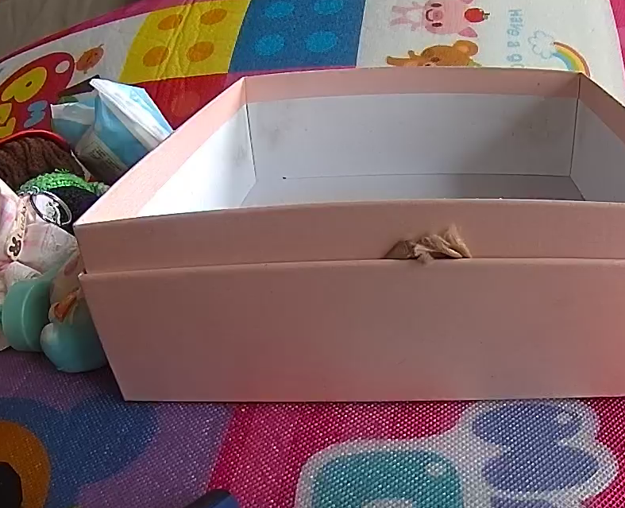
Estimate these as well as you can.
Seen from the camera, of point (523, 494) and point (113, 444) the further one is point (113, 444).
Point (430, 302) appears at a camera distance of sixteen centimetres.
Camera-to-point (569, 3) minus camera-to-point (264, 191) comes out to eight centimetres.
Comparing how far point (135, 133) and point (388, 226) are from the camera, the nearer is point (388, 226).
